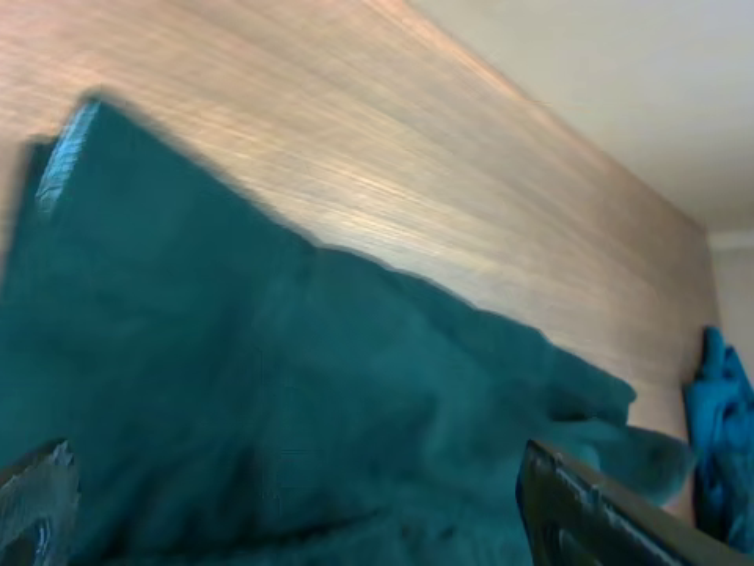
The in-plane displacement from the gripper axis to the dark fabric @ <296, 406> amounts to 0.1 inches to the left and 3.2 inches down.
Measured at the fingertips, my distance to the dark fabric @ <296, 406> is 5.6 inches.
